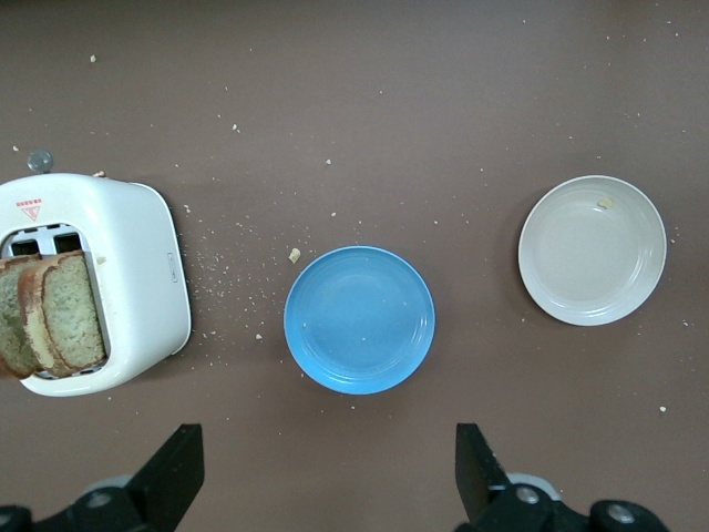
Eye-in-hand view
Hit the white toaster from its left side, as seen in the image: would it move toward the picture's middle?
Yes.
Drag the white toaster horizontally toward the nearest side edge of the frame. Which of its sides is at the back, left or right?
Right.
